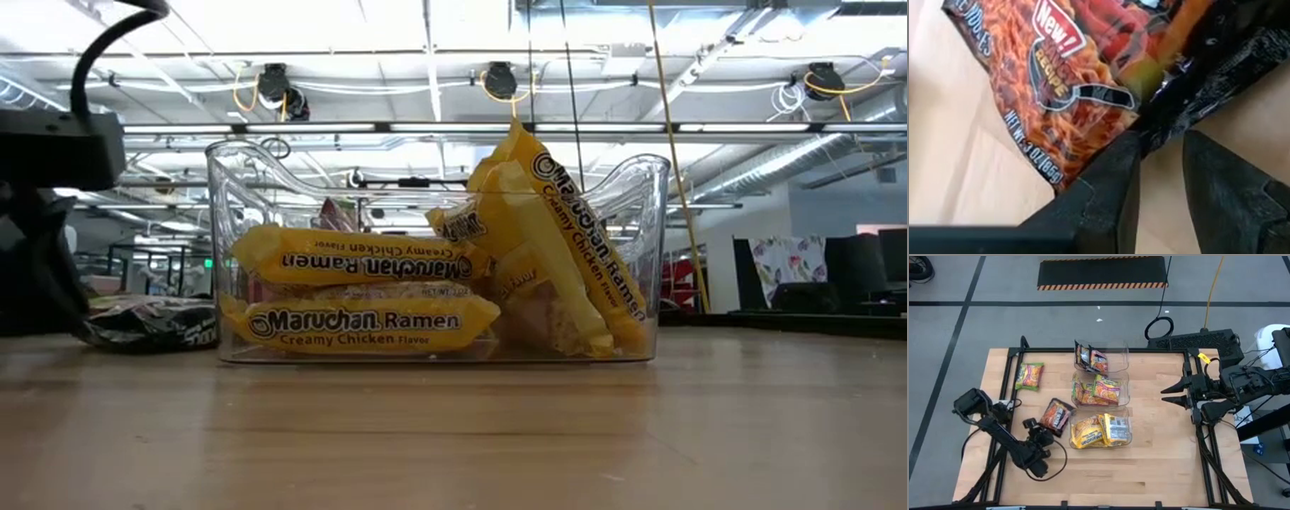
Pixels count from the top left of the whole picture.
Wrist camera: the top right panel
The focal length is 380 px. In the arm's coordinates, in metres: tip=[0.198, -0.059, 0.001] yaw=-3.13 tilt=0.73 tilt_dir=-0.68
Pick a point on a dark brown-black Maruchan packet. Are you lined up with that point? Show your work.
Dark brown-black Maruchan packet: at (1090, 26)
Where the gripper would land if lowered vertically: (1162, 153)
Offset right in the picture ≈ -0.014 m
Offset up in the picture ≈ 0.036 m
Picture right, in the arm's axes = (cos(yaw), sin(yaw)) = (cos(-3.13), sin(-3.13)) = (-1.000, -0.012)
Picture up, in the arm's axes = (-sin(yaw), cos(yaw)) = (0.012, -1.000)
Move = offset right × picture right + offset up × picture up = -0.014 × (-1.000, -0.012) + 0.036 × (0.012, -1.000) = (0.014, -0.036) m
Target = tip + move = (0.198, -0.059) + (0.014, -0.036) = (0.212, -0.095) m
Distance to move = √(0.014² + (-0.036)²) = 0.039 m
Lined up (within 0.02 m)? 0.039 ≥ 0.02, so no
